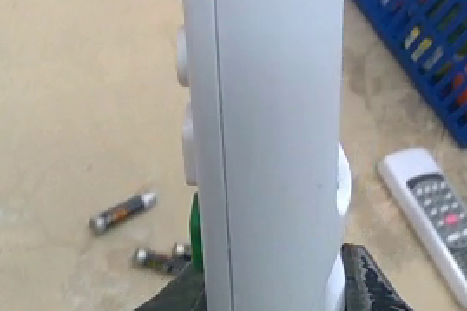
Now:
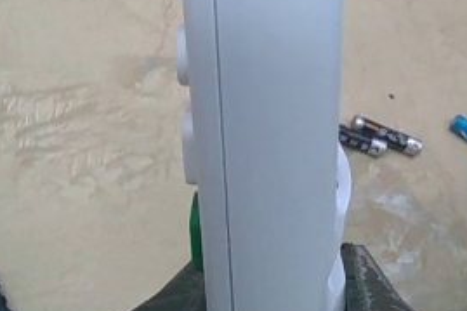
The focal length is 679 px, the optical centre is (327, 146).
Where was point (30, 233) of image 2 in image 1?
out of view
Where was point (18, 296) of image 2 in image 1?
out of view
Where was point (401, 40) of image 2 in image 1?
hidden
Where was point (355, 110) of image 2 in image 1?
[176, 235]
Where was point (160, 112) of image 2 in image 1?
out of view
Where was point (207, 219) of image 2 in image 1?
on the gripper
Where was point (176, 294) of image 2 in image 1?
on the gripper
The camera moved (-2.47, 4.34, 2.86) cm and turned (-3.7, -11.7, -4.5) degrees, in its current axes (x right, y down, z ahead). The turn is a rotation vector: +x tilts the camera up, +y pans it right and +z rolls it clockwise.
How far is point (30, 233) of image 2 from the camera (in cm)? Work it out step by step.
Same point in image 1: out of view, so can't triangulate
Estimated depth ≈ 28.7 cm
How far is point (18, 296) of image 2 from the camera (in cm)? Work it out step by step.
Same point in image 1: out of view, so can't triangulate
Estimated depth ≈ 27.3 cm
